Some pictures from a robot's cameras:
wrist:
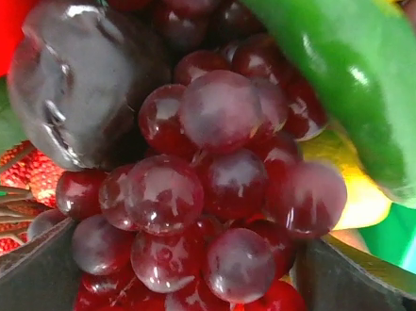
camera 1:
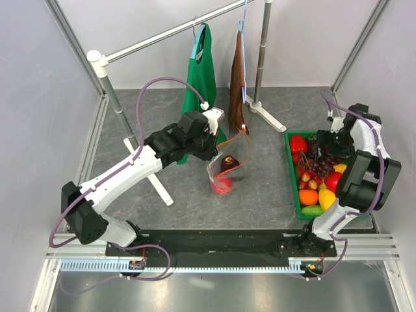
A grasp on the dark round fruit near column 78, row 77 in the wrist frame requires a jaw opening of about 4 centimeters.
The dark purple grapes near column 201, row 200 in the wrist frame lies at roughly 9 centimeters from the camera.
